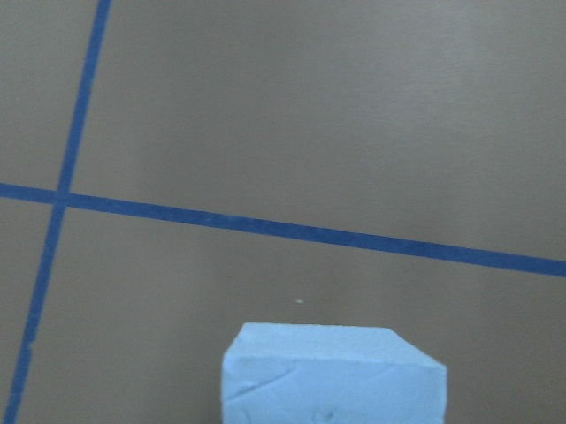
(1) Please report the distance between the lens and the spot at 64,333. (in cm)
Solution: about 27.8 centimeters
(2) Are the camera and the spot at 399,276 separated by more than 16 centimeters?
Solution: yes
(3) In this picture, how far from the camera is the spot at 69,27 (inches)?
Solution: about 11.8 inches
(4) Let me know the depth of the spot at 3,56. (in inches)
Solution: about 11.9 inches
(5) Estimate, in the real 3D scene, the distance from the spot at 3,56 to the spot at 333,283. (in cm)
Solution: about 29.4 centimeters
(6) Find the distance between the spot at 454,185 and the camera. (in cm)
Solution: about 26.7 centimeters
